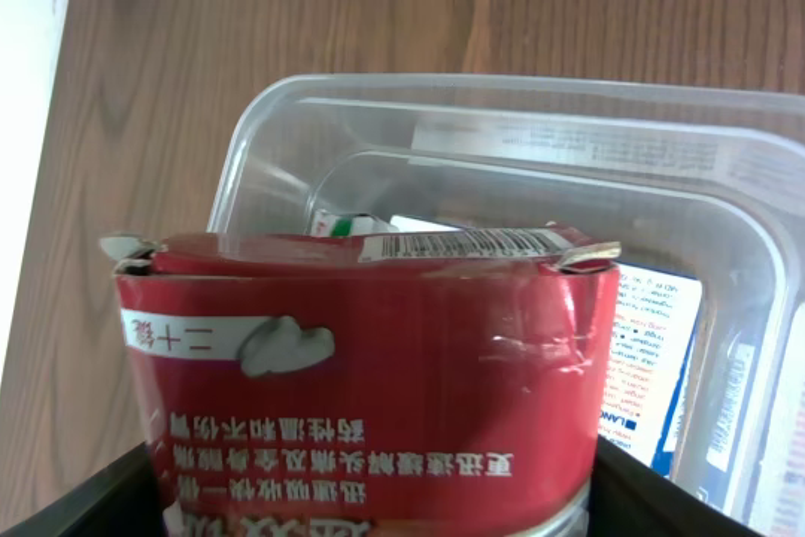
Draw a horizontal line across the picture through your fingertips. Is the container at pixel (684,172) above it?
Yes.

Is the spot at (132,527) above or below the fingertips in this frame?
In the frame, the spot at (132,527) is below the fingertips.

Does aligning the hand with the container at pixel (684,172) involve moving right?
Yes

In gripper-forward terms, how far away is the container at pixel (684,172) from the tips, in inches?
Looks like 3.6 inches.

